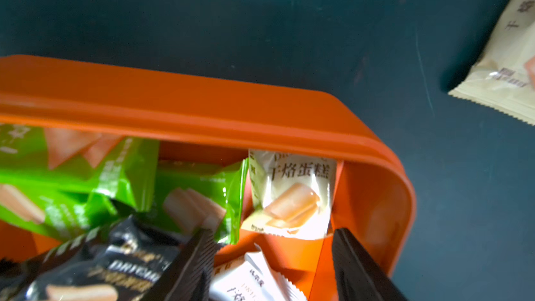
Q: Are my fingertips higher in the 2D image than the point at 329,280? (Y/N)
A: Y.
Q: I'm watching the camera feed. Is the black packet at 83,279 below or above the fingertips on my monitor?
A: In the photo, the black packet at 83,279 is below the fingertips.
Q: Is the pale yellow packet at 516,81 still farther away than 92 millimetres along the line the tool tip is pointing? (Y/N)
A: N
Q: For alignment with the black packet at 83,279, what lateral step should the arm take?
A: The side-to-side move that centers the gripper on the black packet at 83,279 is 82 millimetres left.
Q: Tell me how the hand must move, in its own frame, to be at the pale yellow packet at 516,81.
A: The TCP reaches the pale yellow packet at 516,81 after a tool-frame translation of 123 millimetres right, 58 millimetres up and 41 millimetres forward.
